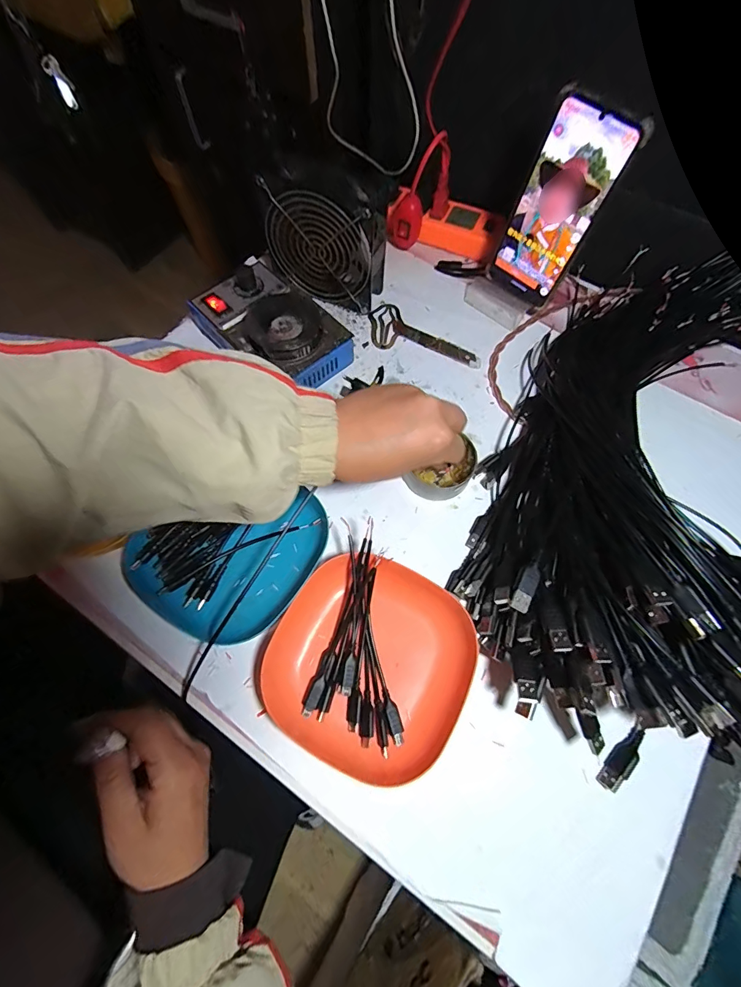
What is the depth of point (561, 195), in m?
0.396
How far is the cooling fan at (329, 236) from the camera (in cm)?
43.1
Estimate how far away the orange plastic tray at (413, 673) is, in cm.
31.3
